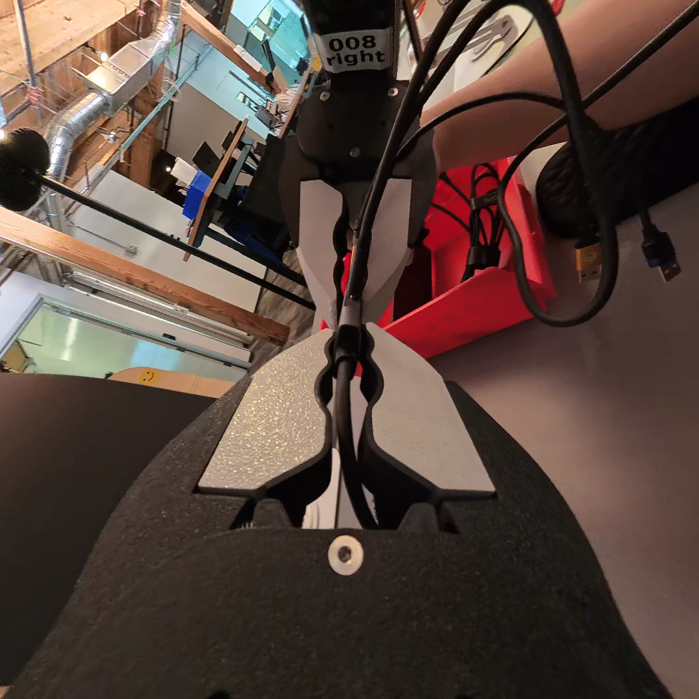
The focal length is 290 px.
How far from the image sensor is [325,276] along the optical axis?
0.17 meters

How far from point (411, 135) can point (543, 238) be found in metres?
0.20

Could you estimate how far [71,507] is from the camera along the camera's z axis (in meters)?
0.33

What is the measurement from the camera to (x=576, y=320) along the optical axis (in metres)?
0.18

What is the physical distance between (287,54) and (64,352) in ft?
18.85

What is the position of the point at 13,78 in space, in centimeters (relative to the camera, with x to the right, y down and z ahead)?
(-305.5, -246.9, 266.8)

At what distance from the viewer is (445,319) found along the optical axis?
29.4 cm

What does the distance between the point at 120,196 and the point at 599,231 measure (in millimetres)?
6454

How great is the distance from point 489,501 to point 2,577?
0.48 metres

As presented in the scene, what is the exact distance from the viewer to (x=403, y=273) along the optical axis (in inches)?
15.57

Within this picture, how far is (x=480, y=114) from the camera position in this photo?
0.23 meters

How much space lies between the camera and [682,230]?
0.731ft

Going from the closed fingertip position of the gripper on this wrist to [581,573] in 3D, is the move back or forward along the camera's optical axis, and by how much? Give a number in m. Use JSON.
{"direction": "back", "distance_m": 0.093}

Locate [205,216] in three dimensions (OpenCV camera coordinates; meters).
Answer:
(-1.096, -1.018, 2.238)

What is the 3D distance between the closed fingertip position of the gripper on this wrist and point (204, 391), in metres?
0.35

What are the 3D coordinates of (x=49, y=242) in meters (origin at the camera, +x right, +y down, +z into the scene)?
(-2.382, -0.852, 2.330)

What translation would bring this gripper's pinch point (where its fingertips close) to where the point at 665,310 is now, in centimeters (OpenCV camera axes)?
(23.1, -2.0, 7.0)

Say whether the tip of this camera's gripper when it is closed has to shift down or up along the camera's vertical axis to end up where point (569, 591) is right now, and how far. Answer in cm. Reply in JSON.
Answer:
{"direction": "down", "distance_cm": 4.9}

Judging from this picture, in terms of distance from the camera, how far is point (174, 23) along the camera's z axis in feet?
14.19

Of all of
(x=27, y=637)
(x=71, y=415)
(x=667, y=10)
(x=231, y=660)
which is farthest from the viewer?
(x=71, y=415)

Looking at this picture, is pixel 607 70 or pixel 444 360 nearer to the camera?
pixel 607 70

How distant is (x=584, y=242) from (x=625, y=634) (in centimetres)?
28.2

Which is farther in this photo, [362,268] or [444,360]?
[444,360]

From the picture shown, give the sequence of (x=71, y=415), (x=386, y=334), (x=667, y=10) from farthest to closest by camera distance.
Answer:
(x=71, y=415) → (x=667, y=10) → (x=386, y=334)

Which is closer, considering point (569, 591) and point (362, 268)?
point (569, 591)

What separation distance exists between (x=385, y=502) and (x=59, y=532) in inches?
17.06

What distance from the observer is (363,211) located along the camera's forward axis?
0.14 m
